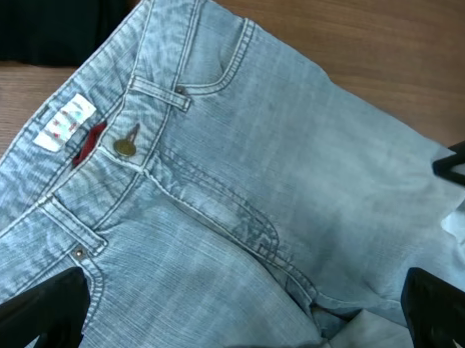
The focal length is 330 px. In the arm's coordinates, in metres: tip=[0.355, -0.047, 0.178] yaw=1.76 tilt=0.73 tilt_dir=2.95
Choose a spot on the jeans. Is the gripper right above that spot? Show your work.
Jeans: at (246, 232)
Going straight down, the gripper lands at: (176, 255)
Gap right in the picture ≈ 0.061 m
Gap up in the picture ≈ 0.020 m
Picture right, in the arm's axes = (cos(yaw), sin(yaw)) = (cos(1.76), sin(1.76)) = (-0.188, 0.982)
Picture up, in the arm's axes = (-sin(yaw), cos(yaw)) = (-0.982, -0.188)
Move = gap right * picture right + gap up * picture up = 0.061 * (-0.188, 0.982) + 0.020 * (-0.982, -0.188) = (-0.031, 0.056) m
Goal = tip + move = (0.355, -0.047) + (-0.031, 0.056) = (0.324, 0.009) m
Distance to move = sqrt((-0.031)^2 + 0.056^2) = 0.064 m
Lined up (within 0.02 m)? 0.064 >= 0.02, so no
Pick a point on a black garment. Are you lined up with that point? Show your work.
Black garment: at (37, 26)
Going straight down, the gripper lands at: (176, 255)
Gap right in the picture ≈ -0.111 m
Gap up in the picture ≈ 0.163 m
Picture right, in the arm's axes = (cos(yaw), sin(yaw)) = (cos(1.76), sin(1.76)) = (-0.188, 0.982)
Picture up, in the arm's axes = (-sin(yaw), cos(yaw)) = (-0.982, -0.188)
Move = gap right * picture right + gap up * picture up = -0.111 * (-0.188, 0.982) + 0.163 * (-0.982, -0.188) = (-0.139, -0.140) m
Goal = tip + move = (0.355, -0.047) + (-0.139, -0.140) = (0.216, -0.187) m
Distance to move = sqrt((-0.139)^2 + (-0.140)^2) = 0.197 m
Lined up (within 0.02 m)? 0.197 >= 0.02, so no
